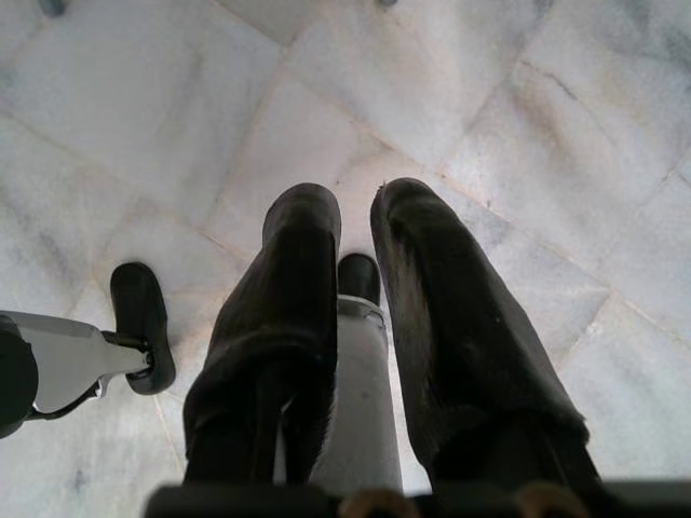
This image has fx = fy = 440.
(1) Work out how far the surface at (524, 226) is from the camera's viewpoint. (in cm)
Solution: About 64.5 cm
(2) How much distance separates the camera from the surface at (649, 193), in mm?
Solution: About 645 mm
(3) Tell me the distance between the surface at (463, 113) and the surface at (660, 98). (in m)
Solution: About 0.289 m
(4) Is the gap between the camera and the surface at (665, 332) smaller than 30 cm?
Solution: No
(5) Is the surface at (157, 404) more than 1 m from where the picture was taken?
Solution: No
